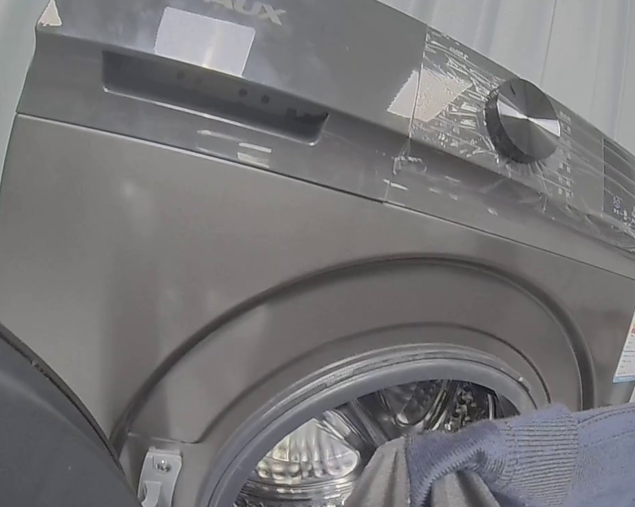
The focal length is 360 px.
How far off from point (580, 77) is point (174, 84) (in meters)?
1.177

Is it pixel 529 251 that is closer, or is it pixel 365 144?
pixel 365 144

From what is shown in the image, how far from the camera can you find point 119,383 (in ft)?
0.638

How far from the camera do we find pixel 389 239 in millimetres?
211

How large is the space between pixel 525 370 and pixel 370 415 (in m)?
0.363

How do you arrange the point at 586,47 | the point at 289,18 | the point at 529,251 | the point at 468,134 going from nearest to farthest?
1. the point at 289,18
2. the point at 468,134
3. the point at 529,251
4. the point at 586,47

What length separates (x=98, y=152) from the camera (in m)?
0.176

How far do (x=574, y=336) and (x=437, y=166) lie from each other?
0.701 ft

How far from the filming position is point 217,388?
214mm

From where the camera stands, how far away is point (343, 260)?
0.208 m

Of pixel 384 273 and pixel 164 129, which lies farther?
pixel 384 273

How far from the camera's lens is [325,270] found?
20.8 cm

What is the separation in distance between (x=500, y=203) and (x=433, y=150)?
0.065 metres

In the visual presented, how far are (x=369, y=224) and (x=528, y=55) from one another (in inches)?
37.70

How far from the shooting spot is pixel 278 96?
179mm

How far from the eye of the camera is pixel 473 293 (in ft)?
0.786

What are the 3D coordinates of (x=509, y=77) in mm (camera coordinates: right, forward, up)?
(132, 216, 129)

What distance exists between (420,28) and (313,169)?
11.8 cm

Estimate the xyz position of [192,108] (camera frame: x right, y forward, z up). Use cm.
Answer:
(-6.7, 18.1, 7.4)

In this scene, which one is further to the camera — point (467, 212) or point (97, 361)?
point (467, 212)

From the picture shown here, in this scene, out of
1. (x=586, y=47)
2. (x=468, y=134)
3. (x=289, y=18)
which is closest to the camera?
(x=289, y=18)

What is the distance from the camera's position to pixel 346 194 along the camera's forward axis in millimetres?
202

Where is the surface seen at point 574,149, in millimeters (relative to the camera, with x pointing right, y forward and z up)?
(200, 230, 86)
